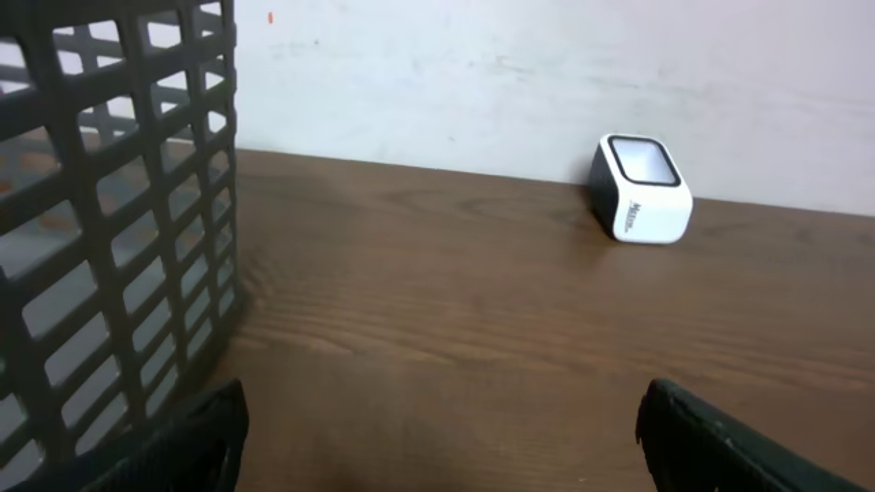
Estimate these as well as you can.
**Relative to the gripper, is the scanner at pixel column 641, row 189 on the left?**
no

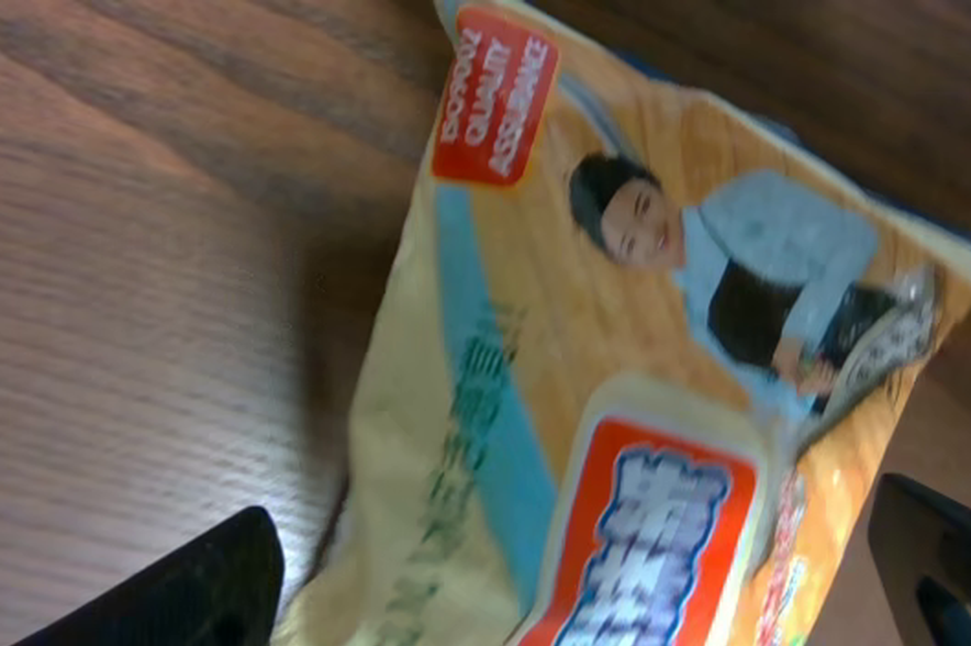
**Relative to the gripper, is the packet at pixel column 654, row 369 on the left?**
no

